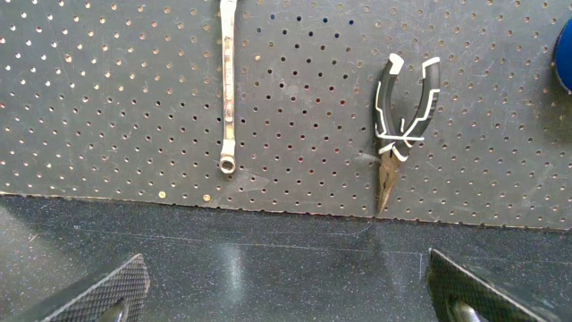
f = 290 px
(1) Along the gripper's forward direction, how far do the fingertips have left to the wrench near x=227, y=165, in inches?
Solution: 8.4 inches forward.
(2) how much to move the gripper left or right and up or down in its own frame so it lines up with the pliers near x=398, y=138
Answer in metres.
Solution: Move the gripper 0.100 metres to the right and 0.029 metres down.
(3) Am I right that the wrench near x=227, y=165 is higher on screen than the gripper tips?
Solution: Yes.
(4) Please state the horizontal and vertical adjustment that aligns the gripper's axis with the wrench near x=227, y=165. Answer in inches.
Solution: The in-plane displacement from the gripper axis to the wrench near x=227, y=165 amounts to 2.9 inches to the left and 2.9 inches down.
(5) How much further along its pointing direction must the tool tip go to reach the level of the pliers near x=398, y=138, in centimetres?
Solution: 19.3 centimetres in the pointing direction.
